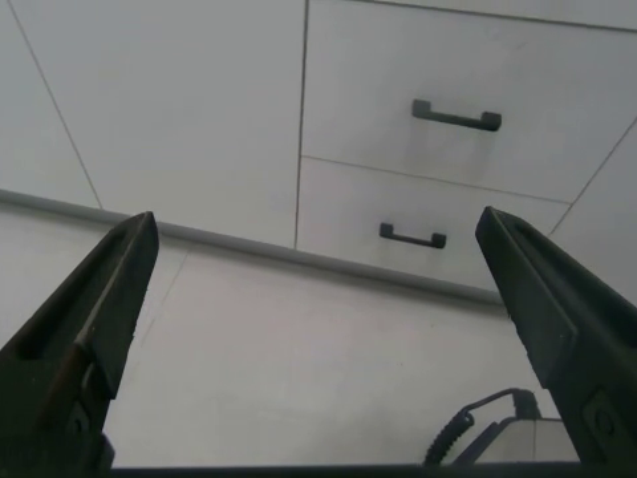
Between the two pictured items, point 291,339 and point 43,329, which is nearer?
point 43,329

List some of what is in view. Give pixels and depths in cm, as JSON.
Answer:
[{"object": "drawers", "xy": [489, 113], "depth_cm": 51.7}]

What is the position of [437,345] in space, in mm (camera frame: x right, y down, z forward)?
(214, 195, 800)

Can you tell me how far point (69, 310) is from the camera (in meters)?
0.084

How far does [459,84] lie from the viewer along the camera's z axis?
1.636 feet

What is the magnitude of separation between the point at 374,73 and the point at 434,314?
1.644ft

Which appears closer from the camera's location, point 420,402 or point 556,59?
point 556,59

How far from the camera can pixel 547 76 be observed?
477mm

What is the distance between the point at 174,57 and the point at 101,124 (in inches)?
7.26

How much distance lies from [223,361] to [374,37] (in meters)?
0.547

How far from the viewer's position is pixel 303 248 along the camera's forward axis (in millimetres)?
772

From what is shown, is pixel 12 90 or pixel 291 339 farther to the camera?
pixel 291 339

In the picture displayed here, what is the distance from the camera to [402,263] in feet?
2.479

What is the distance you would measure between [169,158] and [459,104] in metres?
0.421

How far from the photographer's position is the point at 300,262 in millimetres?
878

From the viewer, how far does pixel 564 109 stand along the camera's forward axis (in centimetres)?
50.2

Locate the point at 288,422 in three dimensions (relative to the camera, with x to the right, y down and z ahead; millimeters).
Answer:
(-49, 292, 679)

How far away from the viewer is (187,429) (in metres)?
0.653
